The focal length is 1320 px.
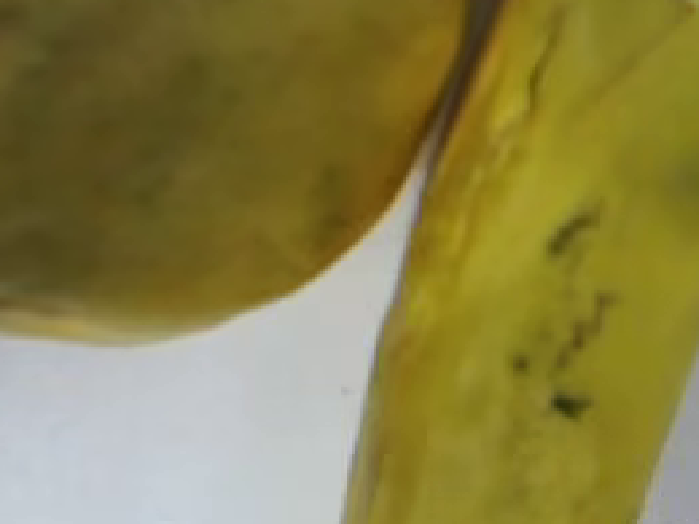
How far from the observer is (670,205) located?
141mm

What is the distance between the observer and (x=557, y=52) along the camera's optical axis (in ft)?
0.457

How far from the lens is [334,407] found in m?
0.195

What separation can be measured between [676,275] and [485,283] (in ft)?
0.070

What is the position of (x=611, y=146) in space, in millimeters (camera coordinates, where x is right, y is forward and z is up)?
(28, 139, 12)

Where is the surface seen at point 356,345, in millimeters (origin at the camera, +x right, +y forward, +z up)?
(1, 192, -12)

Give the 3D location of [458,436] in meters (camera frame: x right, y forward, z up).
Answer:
(0.013, 0.152, -0.020)

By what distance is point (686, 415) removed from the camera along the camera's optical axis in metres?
0.179

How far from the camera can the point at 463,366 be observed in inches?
5.88

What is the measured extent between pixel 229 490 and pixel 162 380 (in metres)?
0.020

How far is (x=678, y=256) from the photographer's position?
0.144m

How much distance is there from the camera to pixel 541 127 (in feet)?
0.461

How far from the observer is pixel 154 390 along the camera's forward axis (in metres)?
0.201

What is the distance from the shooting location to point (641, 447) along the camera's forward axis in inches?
6.04
